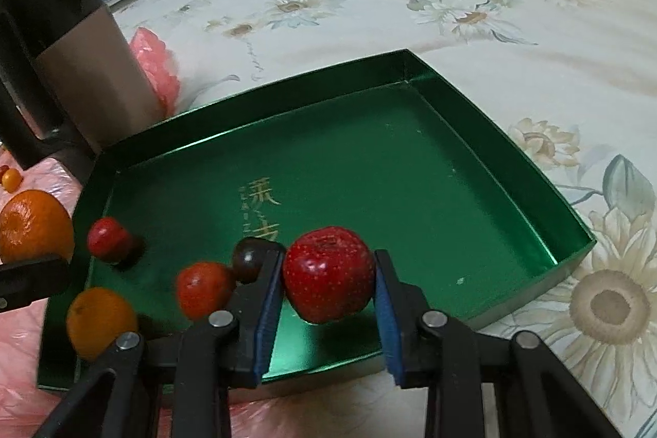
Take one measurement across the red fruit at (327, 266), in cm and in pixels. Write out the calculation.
Actual size ≈ 3.4 cm
Edge pixels: (321, 228), (337, 321)
Apparent size = sqrt((337 - 321)^2 + (321 - 228)^2) = 94 px
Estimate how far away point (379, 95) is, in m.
0.27
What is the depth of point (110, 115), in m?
0.25
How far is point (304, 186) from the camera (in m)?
0.21
